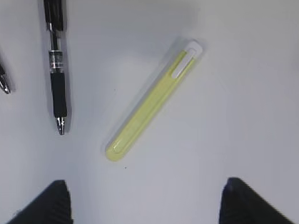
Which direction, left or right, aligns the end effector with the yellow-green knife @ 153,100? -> I'd say right.
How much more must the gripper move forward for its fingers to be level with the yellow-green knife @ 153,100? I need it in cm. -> Around 18.6 cm forward.
